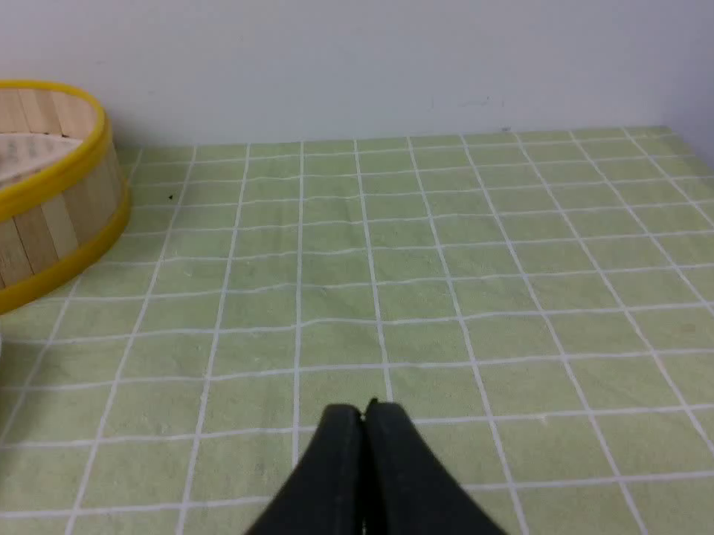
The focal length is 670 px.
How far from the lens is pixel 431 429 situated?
0.323 meters

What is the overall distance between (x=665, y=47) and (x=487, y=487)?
17.11 inches

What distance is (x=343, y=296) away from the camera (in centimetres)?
41.4

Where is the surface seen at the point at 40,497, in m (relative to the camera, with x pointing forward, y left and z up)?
(0.296, 0.141, -0.102)

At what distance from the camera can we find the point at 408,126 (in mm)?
602

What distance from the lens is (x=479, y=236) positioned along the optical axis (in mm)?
466

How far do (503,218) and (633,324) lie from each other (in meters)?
0.131

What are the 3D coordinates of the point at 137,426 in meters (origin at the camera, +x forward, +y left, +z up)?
(0.329, 0.108, -0.079)

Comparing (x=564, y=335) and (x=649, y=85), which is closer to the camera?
(x=564, y=335)

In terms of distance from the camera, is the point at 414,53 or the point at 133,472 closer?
the point at 133,472

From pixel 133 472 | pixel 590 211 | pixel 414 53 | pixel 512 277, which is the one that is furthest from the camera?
pixel 414 53

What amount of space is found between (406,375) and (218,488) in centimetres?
11.2

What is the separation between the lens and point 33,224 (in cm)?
40.5

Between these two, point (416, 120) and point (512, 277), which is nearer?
point (512, 277)

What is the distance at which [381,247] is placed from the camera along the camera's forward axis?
45.9 cm

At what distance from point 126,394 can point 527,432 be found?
0.203 m

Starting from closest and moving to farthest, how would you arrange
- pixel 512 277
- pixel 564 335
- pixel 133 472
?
1. pixel 133 472
2. pixel 564 335
3. pixel 512 277

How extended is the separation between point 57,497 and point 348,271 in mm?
213

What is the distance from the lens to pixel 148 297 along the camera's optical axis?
41.8 cm

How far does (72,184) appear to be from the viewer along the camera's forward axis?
42.4cm

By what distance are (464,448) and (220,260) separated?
217mm

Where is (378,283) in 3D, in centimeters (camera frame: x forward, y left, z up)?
(42.3, -1.3, -1.0)

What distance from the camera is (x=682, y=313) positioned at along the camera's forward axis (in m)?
0.391
